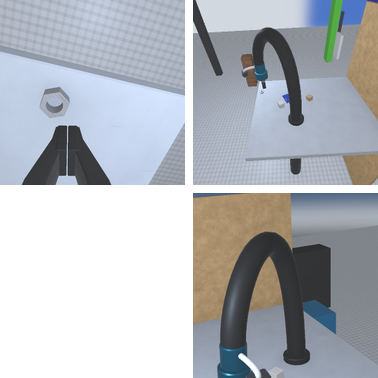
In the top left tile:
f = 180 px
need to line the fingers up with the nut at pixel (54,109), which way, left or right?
Left.
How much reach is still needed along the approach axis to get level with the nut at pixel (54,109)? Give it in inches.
~0.9 in.
